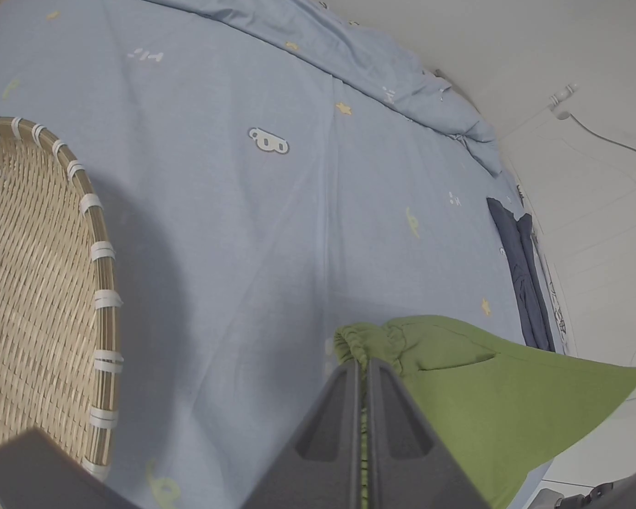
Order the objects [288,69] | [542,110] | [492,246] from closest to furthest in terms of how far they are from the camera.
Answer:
[288,69] → [492,246] → [542,110]

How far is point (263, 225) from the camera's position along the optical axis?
228mm

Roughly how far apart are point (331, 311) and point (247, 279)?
0.085 m

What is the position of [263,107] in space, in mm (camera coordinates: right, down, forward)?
(-79, -193, 285)

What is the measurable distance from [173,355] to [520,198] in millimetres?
1279

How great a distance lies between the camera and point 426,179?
0.422 metres

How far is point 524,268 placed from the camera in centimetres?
51.1

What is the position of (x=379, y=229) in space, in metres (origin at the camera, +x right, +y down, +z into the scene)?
(0.079, -0.032, 0.300)

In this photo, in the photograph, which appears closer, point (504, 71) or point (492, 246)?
point (492, 246)

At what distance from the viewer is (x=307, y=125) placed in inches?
12.25

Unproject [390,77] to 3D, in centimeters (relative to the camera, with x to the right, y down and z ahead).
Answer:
(15.5, -41.6, 45.4)

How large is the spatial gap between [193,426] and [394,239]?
0.969 ft

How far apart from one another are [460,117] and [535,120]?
732 mm

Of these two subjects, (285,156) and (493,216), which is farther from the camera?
(493,216)

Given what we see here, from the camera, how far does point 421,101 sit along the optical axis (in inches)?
19.69

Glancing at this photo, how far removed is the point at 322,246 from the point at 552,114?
4.548 feet

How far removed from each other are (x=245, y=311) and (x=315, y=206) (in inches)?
5.39

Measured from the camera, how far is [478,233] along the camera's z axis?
1.495 feet

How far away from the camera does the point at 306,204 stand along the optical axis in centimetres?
26.1

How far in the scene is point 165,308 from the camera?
0.165 m

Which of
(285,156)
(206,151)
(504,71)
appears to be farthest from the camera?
(504,71)

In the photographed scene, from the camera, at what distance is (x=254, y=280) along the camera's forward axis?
0.205 m

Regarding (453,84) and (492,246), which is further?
(453,84)
